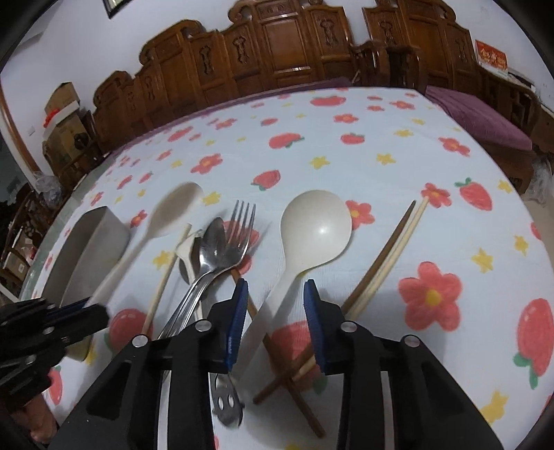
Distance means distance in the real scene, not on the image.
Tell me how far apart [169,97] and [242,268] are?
57.11 inches

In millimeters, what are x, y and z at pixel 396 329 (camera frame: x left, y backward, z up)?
(-79, -113, -63)

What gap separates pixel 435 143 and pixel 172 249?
37.0 centimetres

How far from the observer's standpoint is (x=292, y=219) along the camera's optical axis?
6.37 inches

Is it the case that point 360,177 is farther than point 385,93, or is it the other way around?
point 385,93

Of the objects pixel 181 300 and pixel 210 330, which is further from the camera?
pixel 181 300

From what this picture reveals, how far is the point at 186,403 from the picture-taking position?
0.040 metres

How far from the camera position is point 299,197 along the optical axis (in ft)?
0.530

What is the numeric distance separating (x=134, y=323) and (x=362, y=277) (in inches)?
8.29

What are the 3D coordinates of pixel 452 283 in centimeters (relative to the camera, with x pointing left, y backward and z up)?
(-13.3, -11.7, -3.8)

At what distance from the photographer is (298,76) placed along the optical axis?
35.12 inches

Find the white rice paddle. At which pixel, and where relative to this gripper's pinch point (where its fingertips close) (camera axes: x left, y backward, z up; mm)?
(313, 228), offset (-28, -35, 40)

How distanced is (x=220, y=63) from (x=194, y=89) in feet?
0.770

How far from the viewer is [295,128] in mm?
315

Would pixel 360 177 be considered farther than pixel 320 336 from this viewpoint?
Yes

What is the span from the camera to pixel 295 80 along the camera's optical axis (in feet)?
2.981

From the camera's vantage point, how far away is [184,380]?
0.048 metres

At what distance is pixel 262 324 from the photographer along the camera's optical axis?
0.140 meters
